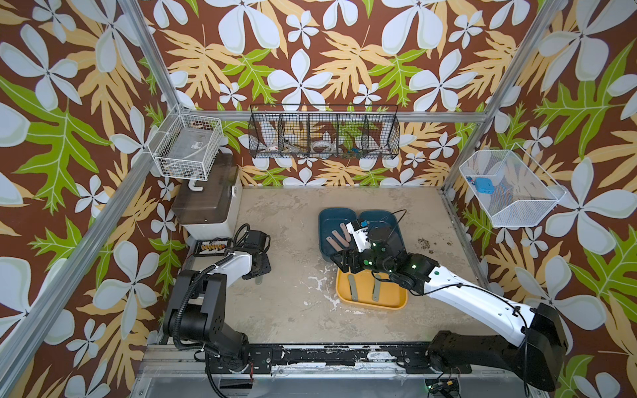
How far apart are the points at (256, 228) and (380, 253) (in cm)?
64.1
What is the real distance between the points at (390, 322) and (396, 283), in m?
0.342
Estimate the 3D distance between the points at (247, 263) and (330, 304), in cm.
37.1
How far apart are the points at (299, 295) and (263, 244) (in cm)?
24.5
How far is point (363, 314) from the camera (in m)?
0.847
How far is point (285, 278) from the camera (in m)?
0.929
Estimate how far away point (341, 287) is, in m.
0.906
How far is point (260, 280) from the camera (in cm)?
92.4
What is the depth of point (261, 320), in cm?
83.2
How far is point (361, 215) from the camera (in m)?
1.048
